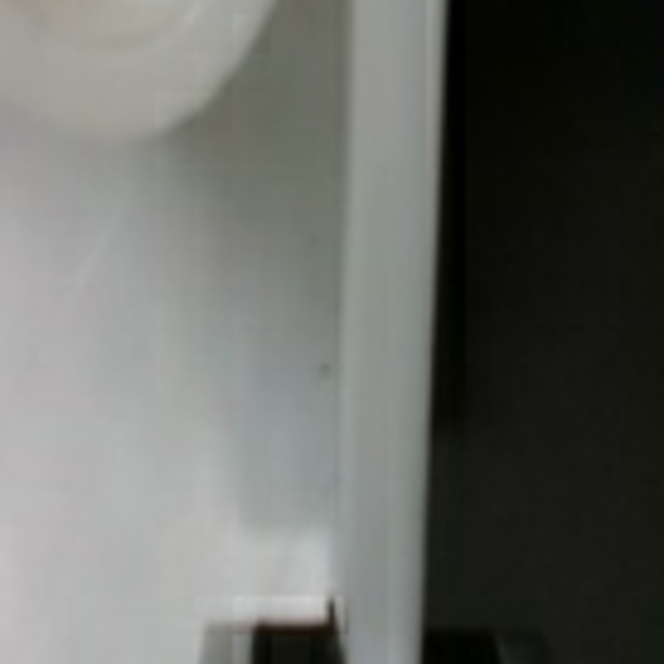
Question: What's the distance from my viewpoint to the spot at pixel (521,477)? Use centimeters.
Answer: Depth: 10.0 cm.

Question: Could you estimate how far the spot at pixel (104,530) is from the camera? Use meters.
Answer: Maybe 0.110 m.

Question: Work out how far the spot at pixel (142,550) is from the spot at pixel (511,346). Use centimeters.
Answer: My estimate is 5.4 cm.

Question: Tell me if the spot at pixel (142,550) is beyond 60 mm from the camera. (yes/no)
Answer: yes

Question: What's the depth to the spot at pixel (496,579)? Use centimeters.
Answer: Depth: 10.4 cm.

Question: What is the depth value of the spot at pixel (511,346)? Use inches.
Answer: Close to 3.8 in.

